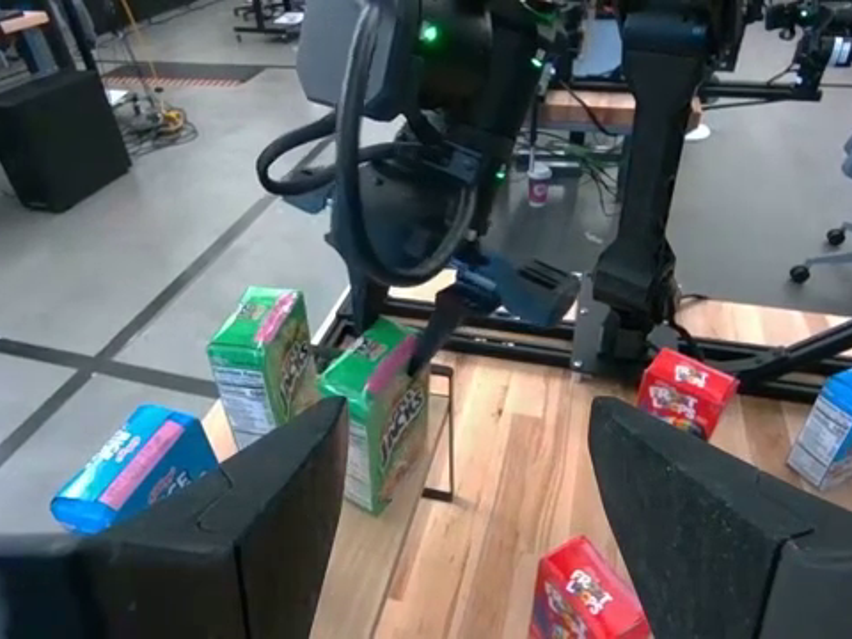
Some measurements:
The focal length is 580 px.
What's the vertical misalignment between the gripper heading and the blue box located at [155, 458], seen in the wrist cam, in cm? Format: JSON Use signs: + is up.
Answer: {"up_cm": -11.3}
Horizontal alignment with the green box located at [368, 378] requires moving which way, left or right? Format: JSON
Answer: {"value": "left"}
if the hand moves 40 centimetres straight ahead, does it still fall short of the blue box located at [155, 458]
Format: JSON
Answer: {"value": false}
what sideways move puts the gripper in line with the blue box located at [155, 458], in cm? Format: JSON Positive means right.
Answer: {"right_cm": -15.1}
